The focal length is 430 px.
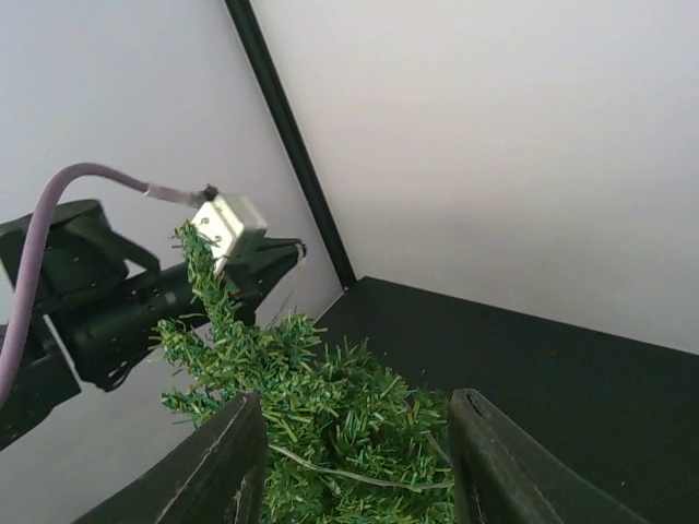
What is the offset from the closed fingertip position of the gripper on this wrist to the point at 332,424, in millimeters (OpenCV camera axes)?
(-12, 83, 214)

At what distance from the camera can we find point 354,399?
31.4 centimetres

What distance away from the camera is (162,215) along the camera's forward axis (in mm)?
694

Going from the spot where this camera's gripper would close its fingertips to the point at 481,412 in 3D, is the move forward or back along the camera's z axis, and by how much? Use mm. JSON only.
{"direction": "back", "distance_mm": 18}

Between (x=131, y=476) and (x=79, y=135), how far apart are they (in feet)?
1.843

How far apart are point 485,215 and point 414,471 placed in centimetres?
48.8

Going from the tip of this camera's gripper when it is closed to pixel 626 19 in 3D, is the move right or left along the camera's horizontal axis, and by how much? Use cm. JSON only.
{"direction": "right", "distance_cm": 27.9}

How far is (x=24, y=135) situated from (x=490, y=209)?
65.6 cm

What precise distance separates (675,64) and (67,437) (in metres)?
0.909

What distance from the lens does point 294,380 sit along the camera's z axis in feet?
0.858

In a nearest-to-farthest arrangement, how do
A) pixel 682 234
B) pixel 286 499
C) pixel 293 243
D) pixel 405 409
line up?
pixel 286 499 < pixel 405 409 < pixel 293 243 < pixel 682 234

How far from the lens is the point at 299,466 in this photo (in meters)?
0.274

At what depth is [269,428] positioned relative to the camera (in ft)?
0.891

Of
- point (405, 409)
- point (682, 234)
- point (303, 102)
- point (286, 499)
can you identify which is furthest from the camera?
point (303, 102)

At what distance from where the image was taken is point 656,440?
52.3 centimetres

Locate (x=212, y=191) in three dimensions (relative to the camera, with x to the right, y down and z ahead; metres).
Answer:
(-0.097, -0.052, 0.312)

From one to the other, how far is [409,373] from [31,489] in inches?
23.49

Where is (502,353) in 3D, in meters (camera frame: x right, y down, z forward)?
(0.260, 0.148, 0.702)

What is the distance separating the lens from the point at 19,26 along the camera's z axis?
521 mm

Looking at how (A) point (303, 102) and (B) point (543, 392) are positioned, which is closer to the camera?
(B) point (543, 392)

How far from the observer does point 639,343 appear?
2.083 ft

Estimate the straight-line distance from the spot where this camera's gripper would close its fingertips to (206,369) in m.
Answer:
0.201

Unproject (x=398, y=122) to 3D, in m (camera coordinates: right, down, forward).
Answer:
(0.084, -0.223, 0.678)

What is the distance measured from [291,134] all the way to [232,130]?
0.391ft

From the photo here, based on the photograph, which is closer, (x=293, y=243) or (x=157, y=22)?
(x=293, y=243)

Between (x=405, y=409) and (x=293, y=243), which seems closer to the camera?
(x=405, y=409)

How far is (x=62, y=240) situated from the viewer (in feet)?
0.915
